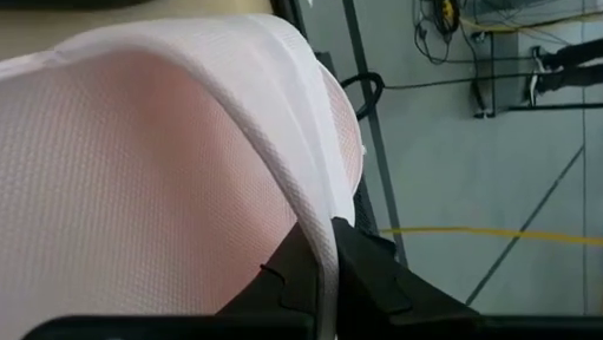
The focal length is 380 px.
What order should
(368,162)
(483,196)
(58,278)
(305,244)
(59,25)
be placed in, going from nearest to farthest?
(305,244)
(58,278)
(59,25)
(368,162)
(483,196)

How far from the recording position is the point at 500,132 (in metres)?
2.919

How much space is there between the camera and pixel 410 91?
2.104m

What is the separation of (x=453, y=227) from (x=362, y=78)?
1.432 m

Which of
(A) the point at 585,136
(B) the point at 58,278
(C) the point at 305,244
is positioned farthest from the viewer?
(A) the point at 585,136

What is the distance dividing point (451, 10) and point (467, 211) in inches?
52.32

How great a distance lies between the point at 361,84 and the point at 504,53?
4.835ft

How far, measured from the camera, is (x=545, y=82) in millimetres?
2633

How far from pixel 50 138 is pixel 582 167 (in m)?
5.353

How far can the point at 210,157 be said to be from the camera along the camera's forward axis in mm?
125

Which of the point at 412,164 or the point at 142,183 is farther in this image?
the point at 412,164

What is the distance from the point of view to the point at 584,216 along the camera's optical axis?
4640mm

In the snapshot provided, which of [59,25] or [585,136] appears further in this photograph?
[585,136]

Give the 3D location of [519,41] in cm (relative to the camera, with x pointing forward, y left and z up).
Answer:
(257.8, -144.0, 84.7)

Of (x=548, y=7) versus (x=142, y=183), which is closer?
(x=142, y=183)

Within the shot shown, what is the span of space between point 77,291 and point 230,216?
0.171 feet

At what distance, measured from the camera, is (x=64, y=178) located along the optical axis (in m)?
0.101

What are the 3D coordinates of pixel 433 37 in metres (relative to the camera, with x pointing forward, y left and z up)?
(2.216, -0.754, 0.761)

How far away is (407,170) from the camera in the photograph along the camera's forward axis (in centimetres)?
215.9

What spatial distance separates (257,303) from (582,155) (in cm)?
527.6

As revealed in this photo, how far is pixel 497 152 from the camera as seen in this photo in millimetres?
2905

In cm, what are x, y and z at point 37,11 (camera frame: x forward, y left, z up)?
(24.3, 17.6, 10.6)

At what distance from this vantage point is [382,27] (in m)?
1.902
